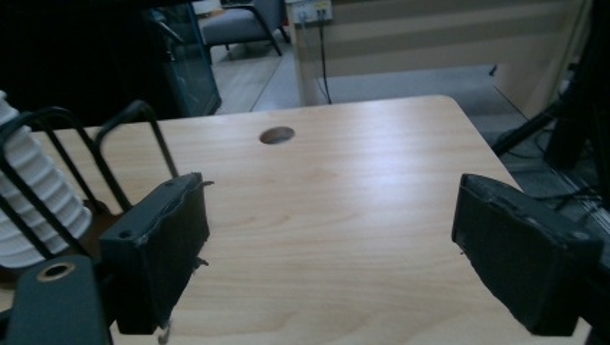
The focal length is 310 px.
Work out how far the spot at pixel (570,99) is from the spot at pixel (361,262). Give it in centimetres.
128.5 cm
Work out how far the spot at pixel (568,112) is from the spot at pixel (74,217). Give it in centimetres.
146.0 cm
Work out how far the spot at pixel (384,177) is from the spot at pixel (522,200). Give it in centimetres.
25.4 cm
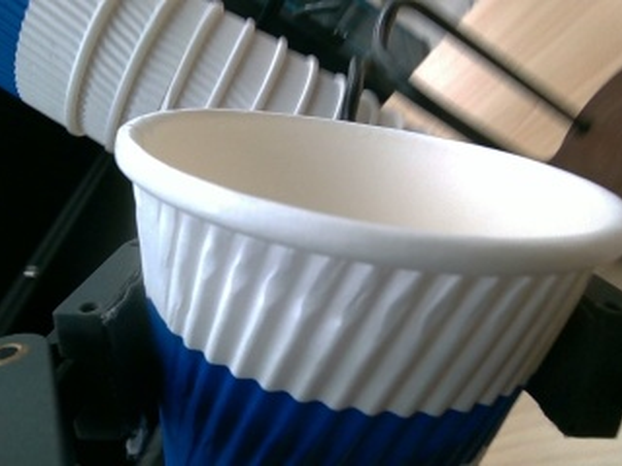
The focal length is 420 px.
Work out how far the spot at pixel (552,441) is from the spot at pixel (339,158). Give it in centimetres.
15.6 cm
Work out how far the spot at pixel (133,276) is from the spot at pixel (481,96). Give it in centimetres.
32.0 cm
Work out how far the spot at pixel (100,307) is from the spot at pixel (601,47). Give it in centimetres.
28.7 cm
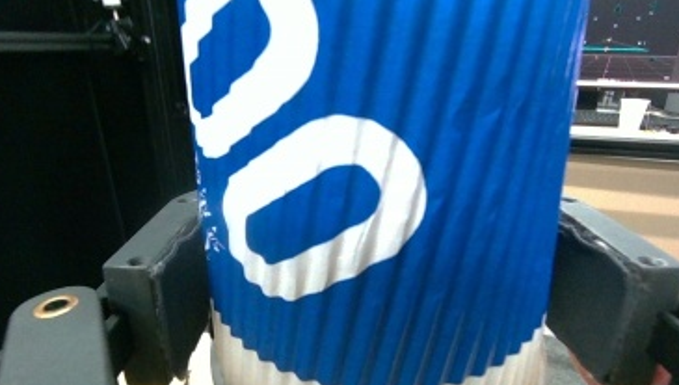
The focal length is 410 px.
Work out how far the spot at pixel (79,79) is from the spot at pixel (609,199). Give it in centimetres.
157.4 cm
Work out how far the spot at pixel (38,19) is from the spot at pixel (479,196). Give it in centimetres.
119.3 cm
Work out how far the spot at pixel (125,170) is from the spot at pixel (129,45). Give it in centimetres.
35.2 cm
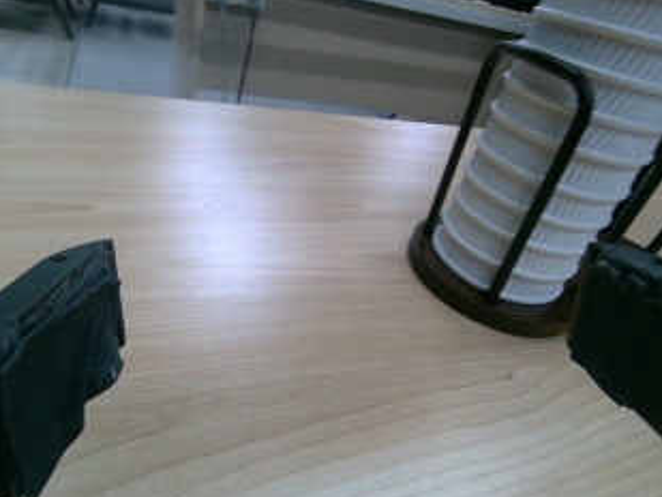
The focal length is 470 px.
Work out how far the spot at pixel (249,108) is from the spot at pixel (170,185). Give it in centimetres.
18.6 cm
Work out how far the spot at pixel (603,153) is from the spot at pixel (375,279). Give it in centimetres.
12.3 cm
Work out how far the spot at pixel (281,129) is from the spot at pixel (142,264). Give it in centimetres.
23.6 cm
